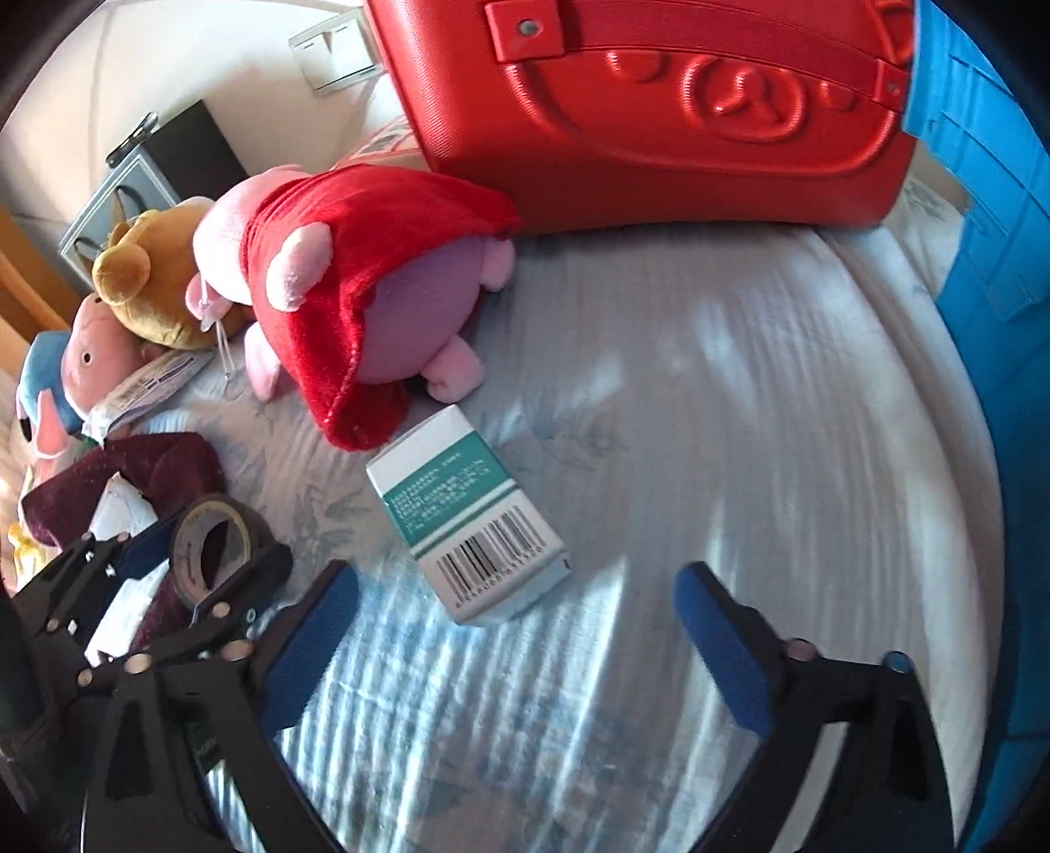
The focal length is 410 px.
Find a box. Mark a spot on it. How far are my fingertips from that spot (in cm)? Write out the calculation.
Where the fingertips would meet: at (518, 557), depth ≈ 12.9 cm
Box: at (439, 472), depth ≈ 11.2 cm
Ahead = object depth − fingertip depth = 11.2 − 12.9 = -1.7 cm
Right of the fingertips ≈ -2.2 cm
Down from the fingertips ≈ -2.9 cm
Distance = √(ahead² + right² + down²) = √((-1.7)² + (-2.2)² + (-2.9)²) = 4.0 cm
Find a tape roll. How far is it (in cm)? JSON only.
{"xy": [220, 534], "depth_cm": 13.5}
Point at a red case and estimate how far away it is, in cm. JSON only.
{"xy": [599, 113], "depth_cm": 11.0}
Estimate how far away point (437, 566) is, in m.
0.101
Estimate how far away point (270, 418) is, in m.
0.160
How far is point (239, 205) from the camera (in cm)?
12.4
